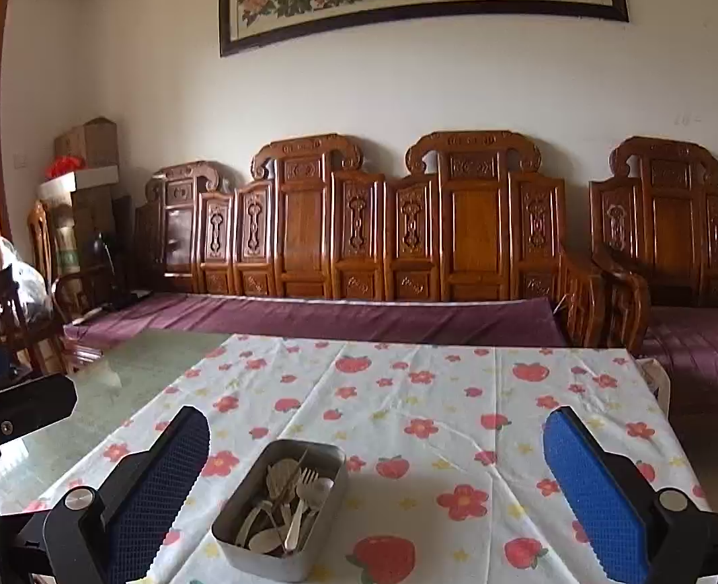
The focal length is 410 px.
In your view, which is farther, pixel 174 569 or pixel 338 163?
pixel 338 163

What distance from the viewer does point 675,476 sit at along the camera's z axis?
0.44m

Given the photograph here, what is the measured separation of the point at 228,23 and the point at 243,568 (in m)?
2.08

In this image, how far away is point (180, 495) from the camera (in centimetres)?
9.5

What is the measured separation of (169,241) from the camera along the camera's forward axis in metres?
1.98

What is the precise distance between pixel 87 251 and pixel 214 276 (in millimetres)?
748

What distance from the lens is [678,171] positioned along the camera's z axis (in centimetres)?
121.2

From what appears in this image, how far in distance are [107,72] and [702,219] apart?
314.5cm

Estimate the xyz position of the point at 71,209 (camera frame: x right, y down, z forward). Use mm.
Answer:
(-1483, -426, 1730)

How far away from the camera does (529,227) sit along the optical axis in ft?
4.74

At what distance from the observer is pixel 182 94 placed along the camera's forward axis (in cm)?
182.0

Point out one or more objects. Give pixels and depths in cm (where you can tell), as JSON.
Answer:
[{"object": "rectangular metal tin", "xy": [271, 552]}, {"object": "strawberry-print cloth", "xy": [446, 395], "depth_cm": 75.4}, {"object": "glass-topped table", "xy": [130, 375]}]

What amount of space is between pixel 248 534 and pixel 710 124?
6.518 ft

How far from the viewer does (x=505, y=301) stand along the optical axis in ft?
4.84

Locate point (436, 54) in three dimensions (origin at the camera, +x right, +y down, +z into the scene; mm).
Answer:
(300, -947, 1440)

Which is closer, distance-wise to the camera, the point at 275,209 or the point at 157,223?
the point at 275,209

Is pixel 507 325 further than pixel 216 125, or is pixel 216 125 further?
pixel 216 125

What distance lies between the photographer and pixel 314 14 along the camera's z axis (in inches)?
59.19
